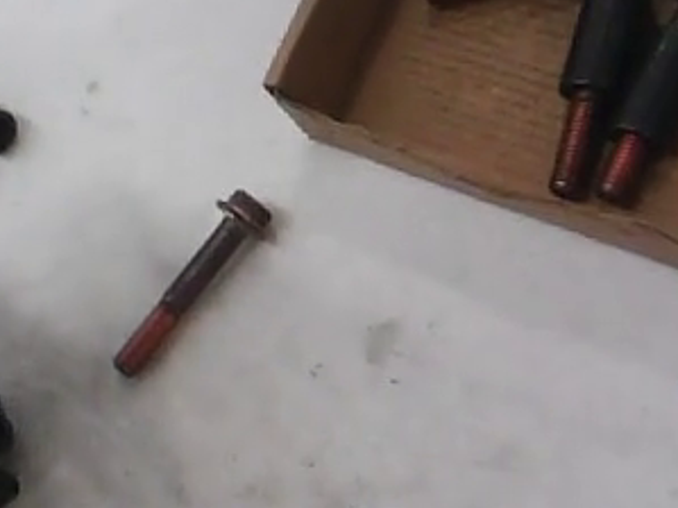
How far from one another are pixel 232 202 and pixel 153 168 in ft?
0.148

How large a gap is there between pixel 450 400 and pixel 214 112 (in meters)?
0.133

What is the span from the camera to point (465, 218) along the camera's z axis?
35.1 cm

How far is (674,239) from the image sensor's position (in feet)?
0.994

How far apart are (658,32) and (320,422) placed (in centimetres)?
14.9

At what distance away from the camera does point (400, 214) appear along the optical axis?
14.11 inches

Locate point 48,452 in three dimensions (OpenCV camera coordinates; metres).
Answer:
(-0.100, 0.069, 0.374)

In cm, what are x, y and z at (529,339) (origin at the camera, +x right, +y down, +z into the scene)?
(5.5, 2.5, 33.4)

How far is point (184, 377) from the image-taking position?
0.365 meters

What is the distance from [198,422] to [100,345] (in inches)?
1.88

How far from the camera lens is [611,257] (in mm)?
335

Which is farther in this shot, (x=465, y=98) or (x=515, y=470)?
(x=465, y=98)

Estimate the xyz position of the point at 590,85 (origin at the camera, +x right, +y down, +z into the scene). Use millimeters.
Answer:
(71, -48, 333)

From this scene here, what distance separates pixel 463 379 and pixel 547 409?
0.025 metres

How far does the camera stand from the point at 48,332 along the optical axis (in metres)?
0.388

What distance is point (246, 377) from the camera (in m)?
0.358

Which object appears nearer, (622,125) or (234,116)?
(622,125)

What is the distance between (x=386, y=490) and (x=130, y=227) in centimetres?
13.1

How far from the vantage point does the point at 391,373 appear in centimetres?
34.4

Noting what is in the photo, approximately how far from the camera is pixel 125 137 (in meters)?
0.401
